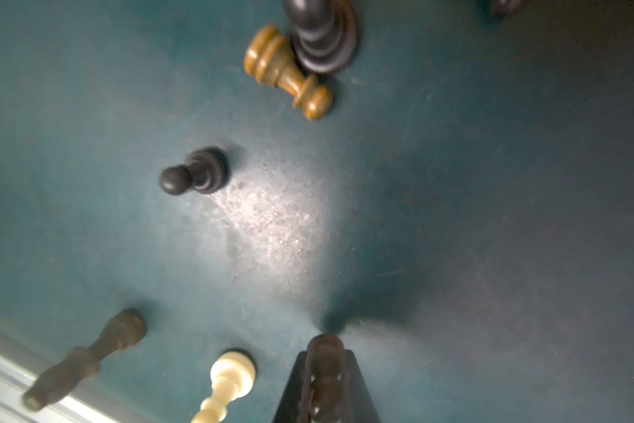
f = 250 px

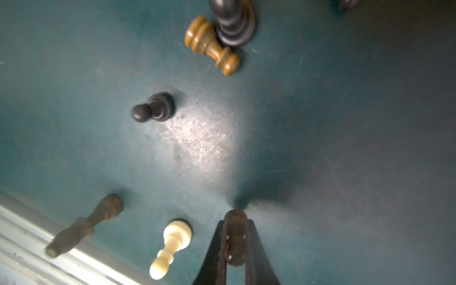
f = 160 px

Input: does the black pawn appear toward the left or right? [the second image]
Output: Left
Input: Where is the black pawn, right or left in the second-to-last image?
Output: Left
